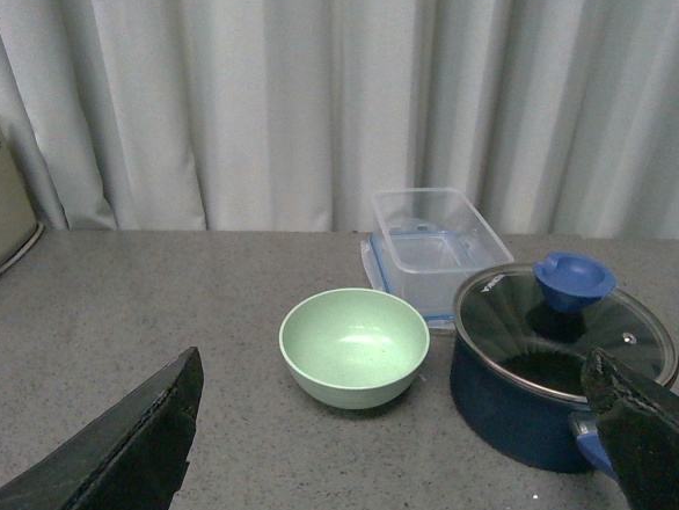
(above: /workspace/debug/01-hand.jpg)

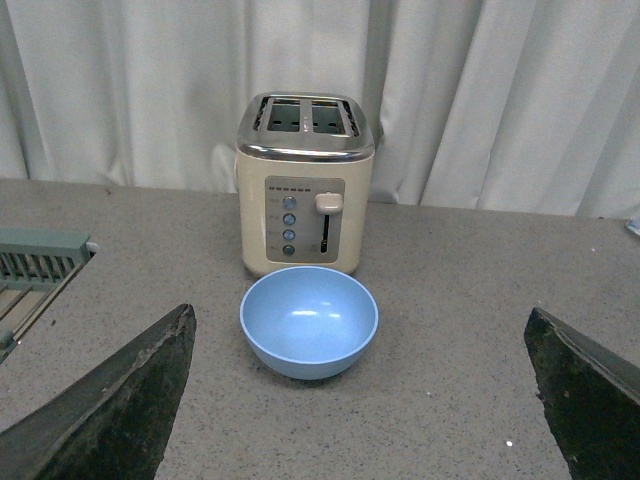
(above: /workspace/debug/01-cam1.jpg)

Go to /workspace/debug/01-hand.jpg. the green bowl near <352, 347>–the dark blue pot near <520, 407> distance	18 cm
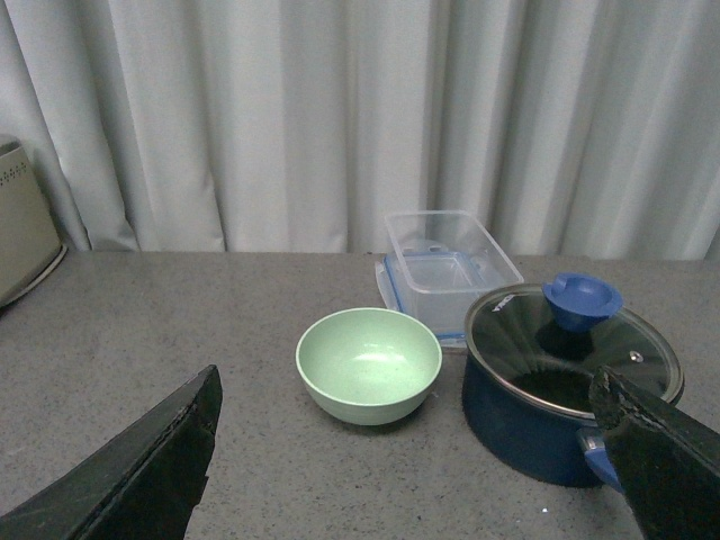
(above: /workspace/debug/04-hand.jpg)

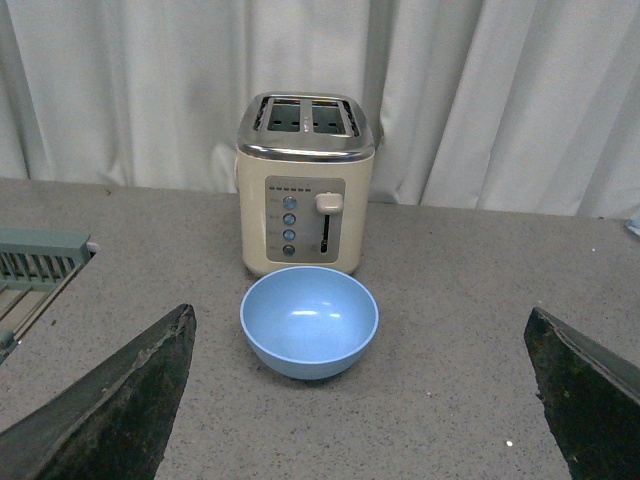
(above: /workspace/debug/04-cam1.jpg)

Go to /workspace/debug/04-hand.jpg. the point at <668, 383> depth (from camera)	34 cm
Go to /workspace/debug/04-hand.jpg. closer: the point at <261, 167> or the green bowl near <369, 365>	the green bowl near <369, 365>
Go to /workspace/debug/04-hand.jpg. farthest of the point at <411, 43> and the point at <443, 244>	the point at <443, 244>
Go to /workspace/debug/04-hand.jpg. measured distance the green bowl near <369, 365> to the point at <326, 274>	22 cm
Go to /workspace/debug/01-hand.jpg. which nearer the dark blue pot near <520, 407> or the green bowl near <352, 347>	the dark blue pot
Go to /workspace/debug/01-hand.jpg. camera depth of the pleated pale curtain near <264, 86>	60 cm
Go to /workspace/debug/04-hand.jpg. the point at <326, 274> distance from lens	66 cm
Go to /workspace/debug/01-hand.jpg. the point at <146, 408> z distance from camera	8 cm
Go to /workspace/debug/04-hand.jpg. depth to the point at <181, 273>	66 cm
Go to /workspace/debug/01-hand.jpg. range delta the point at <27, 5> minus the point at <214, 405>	12 cm
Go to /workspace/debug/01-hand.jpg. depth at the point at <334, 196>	70 cm
